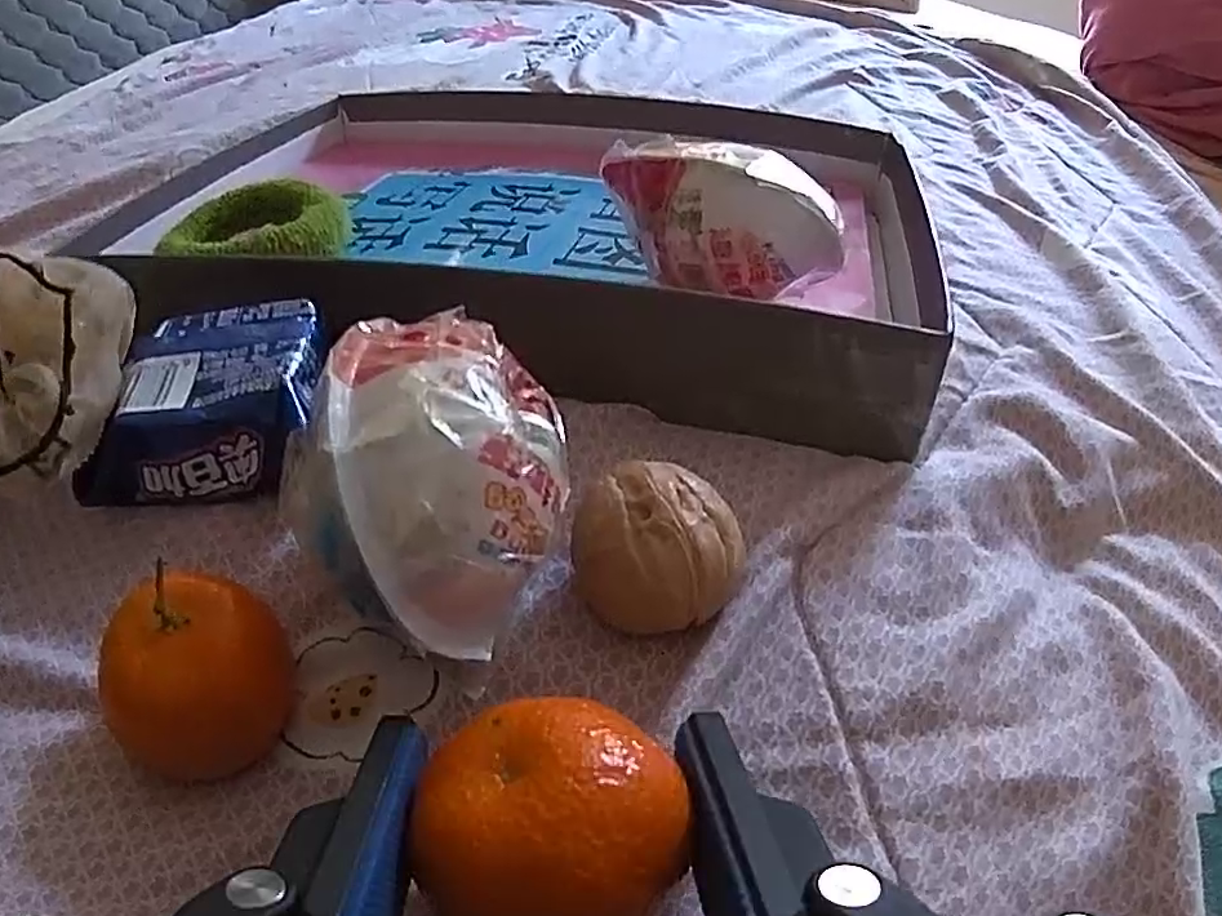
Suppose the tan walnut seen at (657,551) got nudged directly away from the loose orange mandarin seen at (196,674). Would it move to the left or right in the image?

right

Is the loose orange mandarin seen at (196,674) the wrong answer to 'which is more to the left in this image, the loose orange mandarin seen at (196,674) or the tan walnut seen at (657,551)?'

no

